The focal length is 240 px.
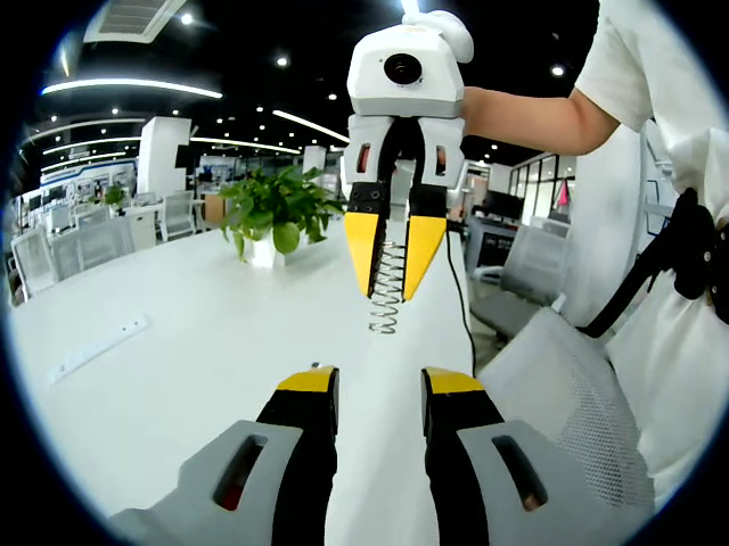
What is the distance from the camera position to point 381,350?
1.270 feet

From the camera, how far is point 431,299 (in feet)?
1.956

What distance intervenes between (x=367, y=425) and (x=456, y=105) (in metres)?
0.325

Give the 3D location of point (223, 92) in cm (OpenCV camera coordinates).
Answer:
(-301.9, -350.0, 317.6)

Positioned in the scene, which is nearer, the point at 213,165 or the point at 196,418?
the point at 196,418

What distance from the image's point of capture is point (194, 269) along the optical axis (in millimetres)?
582

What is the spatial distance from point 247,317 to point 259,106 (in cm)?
571.4

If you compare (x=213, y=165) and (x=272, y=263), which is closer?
(x=272, y=263)

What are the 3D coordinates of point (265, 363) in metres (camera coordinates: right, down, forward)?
(-0.162, 0.147, 0.316)

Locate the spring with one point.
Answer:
[386, 313]

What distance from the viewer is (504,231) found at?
239.6 centimetres

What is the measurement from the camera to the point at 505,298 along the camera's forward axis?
1.416 m

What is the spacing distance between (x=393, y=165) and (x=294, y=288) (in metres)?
0.476

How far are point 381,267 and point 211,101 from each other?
6.008 metres

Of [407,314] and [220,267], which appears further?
[220,267]

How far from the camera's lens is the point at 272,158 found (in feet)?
18.050

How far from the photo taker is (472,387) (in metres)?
0.083

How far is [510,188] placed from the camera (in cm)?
532.8
